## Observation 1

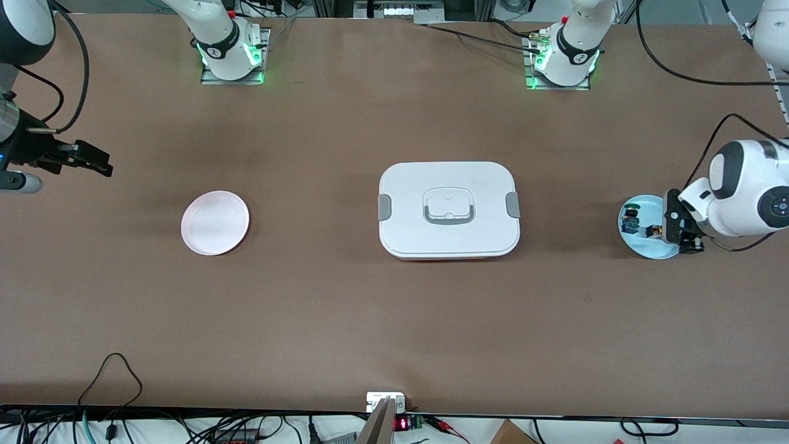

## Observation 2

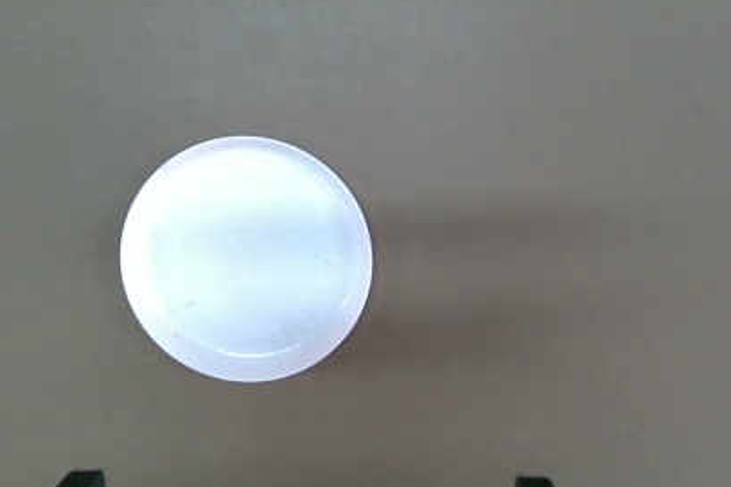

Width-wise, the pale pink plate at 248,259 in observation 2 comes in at 186 millimetres.
